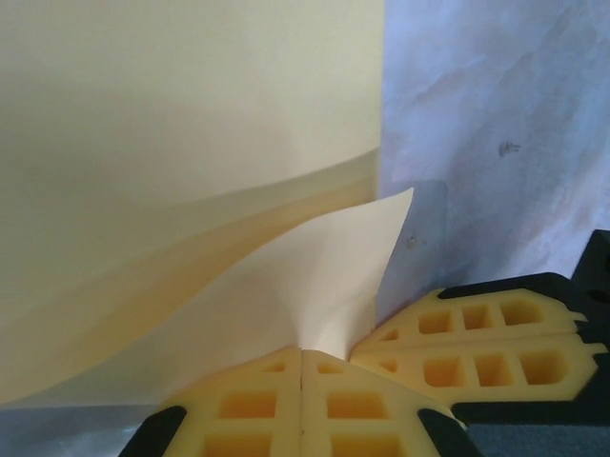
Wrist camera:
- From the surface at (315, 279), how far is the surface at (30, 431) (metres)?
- It's about 0.061 m.
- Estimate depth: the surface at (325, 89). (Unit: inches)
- The depth is 3.1 in.
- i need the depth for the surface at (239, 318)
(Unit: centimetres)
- Roughly 8.0 cm from the viewpoint.
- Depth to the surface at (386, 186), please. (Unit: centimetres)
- I'd estimate 10.2 cm.
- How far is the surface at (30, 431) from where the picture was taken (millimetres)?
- It's 65 mm away.
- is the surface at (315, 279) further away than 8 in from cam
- No
